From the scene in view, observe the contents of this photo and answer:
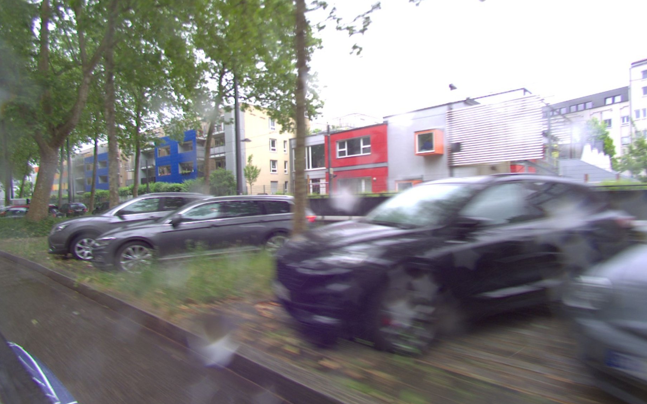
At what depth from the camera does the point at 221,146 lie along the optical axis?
140 feet

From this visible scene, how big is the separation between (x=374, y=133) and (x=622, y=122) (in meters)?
61.8

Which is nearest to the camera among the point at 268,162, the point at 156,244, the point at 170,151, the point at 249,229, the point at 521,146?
the point at 156,244

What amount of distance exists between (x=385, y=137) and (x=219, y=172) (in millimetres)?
17729

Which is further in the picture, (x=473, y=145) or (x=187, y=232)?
(x=473, y=145)

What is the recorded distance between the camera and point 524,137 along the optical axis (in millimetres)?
22485

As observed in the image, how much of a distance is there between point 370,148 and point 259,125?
65.2 ft

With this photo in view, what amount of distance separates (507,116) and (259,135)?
98.4 feet

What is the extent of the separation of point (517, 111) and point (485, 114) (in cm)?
199

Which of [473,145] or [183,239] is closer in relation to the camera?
[183,239]

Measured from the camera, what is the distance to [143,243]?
6.69 metres

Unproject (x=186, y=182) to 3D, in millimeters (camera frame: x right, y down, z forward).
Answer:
(-16389, -2325, 41930)

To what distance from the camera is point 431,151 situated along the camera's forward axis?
26030 mm

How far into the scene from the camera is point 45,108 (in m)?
16.9

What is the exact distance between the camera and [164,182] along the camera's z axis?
48983 millimetres

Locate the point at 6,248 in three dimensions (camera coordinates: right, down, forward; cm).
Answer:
(-938, 135, 1037)

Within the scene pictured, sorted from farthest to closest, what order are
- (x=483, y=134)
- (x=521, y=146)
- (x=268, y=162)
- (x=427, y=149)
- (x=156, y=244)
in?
(x=268, y=162) → (x=427, y=149) → (x=483, y=134) → (x=521, y=146) → (x=156, y=244)

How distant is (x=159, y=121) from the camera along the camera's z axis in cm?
3282

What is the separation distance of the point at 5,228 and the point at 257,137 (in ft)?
103

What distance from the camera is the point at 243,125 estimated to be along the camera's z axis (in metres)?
42.8

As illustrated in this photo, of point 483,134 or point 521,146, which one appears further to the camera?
point 483,134

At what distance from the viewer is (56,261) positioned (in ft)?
23.9

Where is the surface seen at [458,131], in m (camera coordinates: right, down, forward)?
(9.68, -4.94, 25.41)
